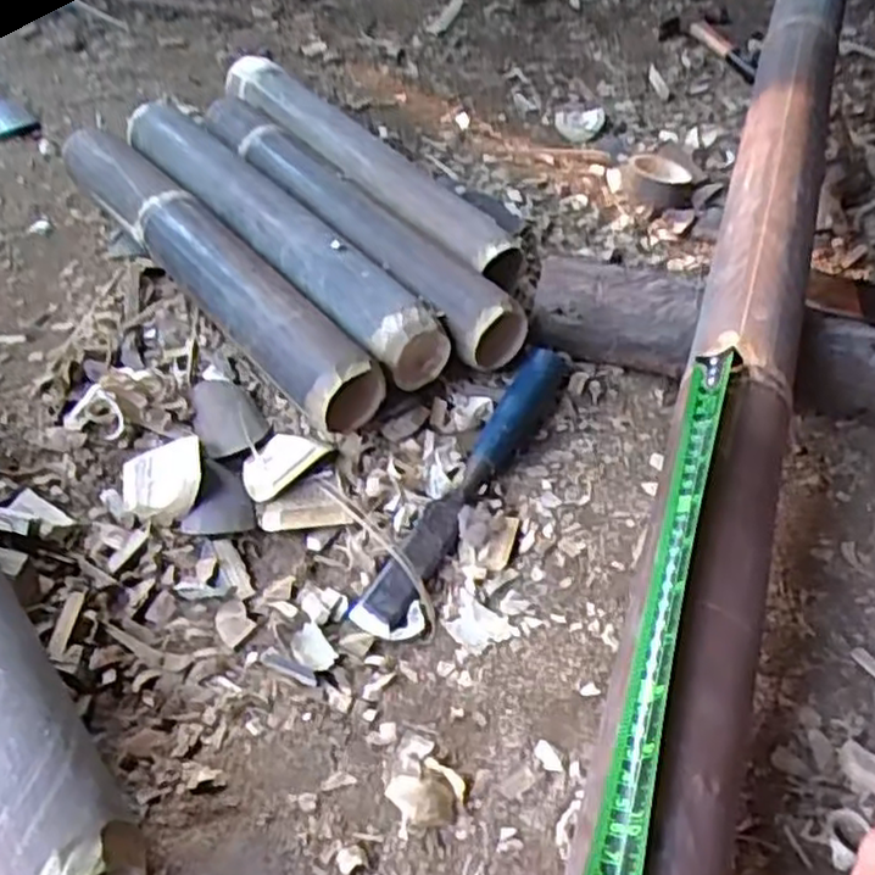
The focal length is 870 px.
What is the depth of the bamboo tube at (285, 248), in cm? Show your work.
Opposite edges: (142, 103), (440, 375)
Physical size ≈ 29.9 cm
Size in the image = √((440 - 142)² + (375 - 103)²) = 403 px
Depth = focal length × physical size / size in the image = 870 × 29.9 / 403 = 64.5 cm
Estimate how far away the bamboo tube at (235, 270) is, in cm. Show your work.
Opposite edges: (79, 129), (370, 419)
Physical size ≈ 29.7 cm
Size in the image = √((370 - 79)² + (419 - 129)²) = 411 px
Depth = focal length × physical size / size in the image = 870 × 29.7 / 411 = 62.9 cm
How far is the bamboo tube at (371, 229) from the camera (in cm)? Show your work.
Opposite edges: (227, 97), (513, 359)
Physical size ≈ 30.1 cm
Size in the image = √((513 - 227)² + (359 - 97)²) = 388 px
Depth = focal length × physical size / size in the image = 870 × 30.1 / 388 = 67.5 cm
